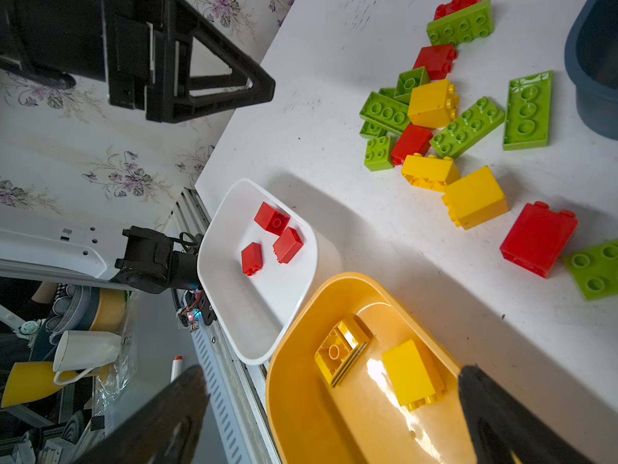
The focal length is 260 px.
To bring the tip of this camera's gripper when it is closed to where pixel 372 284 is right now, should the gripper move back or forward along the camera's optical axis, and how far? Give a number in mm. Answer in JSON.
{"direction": "forward", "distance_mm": 119}

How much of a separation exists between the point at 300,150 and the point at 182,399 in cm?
39.9

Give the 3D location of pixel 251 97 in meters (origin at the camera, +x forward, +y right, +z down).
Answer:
(0.200, -0.042, -0.095)

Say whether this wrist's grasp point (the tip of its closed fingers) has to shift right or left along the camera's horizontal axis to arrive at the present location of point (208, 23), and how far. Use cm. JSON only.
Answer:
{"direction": "left", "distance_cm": 6.7}

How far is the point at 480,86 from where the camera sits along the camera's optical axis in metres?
0.258

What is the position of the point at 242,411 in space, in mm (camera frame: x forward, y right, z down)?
(367, -88, 229)

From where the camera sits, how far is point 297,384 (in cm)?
27.8

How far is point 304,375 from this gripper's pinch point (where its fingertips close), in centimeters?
21.3

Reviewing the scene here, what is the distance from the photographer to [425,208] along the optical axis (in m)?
0.265

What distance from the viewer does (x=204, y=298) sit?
0.493 meters

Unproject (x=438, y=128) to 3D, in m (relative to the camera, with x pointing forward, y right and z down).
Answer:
(0.277, 0.145, -0.108)

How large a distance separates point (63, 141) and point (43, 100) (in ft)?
0.243

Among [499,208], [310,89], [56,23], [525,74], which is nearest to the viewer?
[56,23]

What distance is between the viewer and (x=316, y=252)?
0.266 metres

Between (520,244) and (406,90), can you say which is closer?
(520,244)

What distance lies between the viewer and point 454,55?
11.11 inches

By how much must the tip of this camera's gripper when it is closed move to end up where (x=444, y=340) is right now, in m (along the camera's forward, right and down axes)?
(0.128, 0.114, 0.041)

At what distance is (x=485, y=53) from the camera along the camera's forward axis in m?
0.264

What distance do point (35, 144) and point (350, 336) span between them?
0.728 meters

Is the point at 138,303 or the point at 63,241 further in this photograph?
the point at 138,303

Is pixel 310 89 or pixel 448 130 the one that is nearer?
pixel 448 130

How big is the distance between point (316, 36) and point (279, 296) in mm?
463

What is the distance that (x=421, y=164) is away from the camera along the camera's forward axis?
0.247 m

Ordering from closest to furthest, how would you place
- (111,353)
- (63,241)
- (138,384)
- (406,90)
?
(406,90) < (63,241) < (138,384) < (111,353)

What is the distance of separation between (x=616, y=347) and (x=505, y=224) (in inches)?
3.99

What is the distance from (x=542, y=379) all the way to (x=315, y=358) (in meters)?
0.197

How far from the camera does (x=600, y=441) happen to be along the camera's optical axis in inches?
5.85
